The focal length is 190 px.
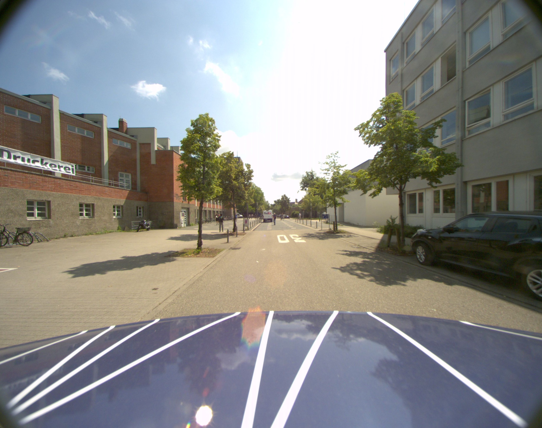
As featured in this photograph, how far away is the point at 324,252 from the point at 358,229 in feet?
38.7

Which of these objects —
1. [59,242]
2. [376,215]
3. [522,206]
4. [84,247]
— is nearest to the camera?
[522,206]

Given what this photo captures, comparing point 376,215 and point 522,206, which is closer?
point 522,206

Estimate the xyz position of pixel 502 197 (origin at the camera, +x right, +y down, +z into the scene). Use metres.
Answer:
(12.42, -1.02, 10.24)

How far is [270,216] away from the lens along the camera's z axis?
39971mm

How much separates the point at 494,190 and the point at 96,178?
28887mm

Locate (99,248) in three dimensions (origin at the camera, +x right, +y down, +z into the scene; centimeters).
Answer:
(-893, 166, 984)

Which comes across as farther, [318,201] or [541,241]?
[318,201]

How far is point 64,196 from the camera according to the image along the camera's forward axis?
507 inches

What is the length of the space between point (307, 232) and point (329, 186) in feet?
15.5

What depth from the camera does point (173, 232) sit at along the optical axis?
17.8 m

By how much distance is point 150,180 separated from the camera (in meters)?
21.7

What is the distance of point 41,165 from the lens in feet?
39.3

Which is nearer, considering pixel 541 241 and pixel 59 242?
pixel 541 241

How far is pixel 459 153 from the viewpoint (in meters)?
10.2

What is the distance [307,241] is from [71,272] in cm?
1005

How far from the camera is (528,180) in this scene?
772cm

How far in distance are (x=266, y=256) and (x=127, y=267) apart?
476cm

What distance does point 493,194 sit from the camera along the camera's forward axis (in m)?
8.93

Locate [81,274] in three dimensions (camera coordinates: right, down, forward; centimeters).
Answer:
(-558, 170, 558)

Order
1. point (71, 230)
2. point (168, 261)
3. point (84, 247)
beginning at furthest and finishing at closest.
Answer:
1. point (71, 230)
2. point (84, 247)
3. point (168, 261)

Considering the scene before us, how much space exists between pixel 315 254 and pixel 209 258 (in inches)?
173

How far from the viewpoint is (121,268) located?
6.21m
